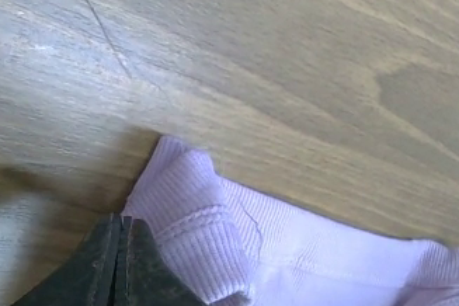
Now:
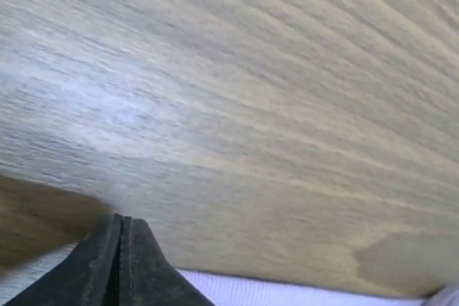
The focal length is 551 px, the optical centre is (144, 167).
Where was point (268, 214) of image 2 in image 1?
[301, 18]
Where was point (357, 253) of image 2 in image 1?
[379, 78]
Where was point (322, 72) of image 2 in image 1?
out of view
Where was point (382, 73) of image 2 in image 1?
out of view
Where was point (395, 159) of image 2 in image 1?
out of view
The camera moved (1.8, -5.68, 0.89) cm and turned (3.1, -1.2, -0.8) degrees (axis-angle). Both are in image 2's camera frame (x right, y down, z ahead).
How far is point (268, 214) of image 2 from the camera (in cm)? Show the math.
Same point in image 1: (301, 18)
Lens distortion: small
Corrected for the turn = (301, 18) rotated by (-3.1, 1.2, 0.8) degrees = (313, 51)
Shift in y = 51 - 214 = -163 px
Pixels from centre = 51 - 167 = -116 px
Depth = (focal length · move down - pixels from centre · move ahead) / shift = (551 · (-5.68) - (-116) · 0.89) / (-163) = (-3129.68 - (-103.24)) / (-163) = -3026.44 / (-163) = 18.6 cm
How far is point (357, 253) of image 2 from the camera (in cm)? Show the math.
Same point in image 1: (379, 78)
Lens distortion: small
Corrected for the turn = (379, 78) rotated by (-3.1, 1.2, 0.8) degrees = (392, 111)
Shift in y = 111 - 253 = -142 px
Pixels from centre = 111 - 167 = -56 px
Depth = (focal length · move down - pixels from centre · move ahead) / shift = (551 · (-5.68) - (-56) · 0.89) / (-142) = (-3129.68 - (-49.84)) / (-142) = -3079.84 / (-142) = 21.7 cm
